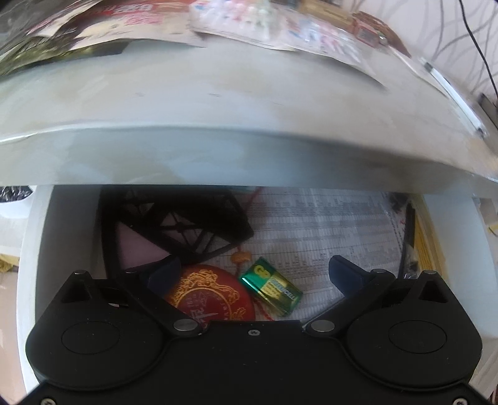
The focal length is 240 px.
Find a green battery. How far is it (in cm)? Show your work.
Position in the image: (261, 279)
Endpoints: (261, 299), (282, 276)
Size in the image = sqrt((282 - 261)^2 + (299 - 276)^2) = 31 px
Actual size ≈ 2.2 cm
Distance = focal length * actual size / size in the image = 240 * 2.2 / 31 = 17.0 cm
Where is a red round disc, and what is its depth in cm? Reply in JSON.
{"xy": [208, 293], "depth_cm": 14.6}
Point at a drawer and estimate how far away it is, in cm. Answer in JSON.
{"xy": [61, 244], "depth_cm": 9.6}
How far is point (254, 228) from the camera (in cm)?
18.8
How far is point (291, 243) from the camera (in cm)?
19.1
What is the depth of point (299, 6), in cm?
18.0
